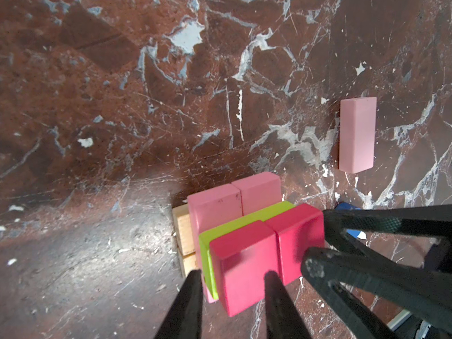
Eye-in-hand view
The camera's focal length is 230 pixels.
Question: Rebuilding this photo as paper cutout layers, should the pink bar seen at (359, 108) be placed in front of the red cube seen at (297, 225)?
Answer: no

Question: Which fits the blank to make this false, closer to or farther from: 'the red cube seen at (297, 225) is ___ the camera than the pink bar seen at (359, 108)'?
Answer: farther from

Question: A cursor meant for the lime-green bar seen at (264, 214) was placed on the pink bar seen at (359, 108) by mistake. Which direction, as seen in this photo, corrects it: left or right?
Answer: left

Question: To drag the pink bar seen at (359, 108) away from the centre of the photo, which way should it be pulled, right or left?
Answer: right

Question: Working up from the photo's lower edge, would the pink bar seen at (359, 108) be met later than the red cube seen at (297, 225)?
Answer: yes

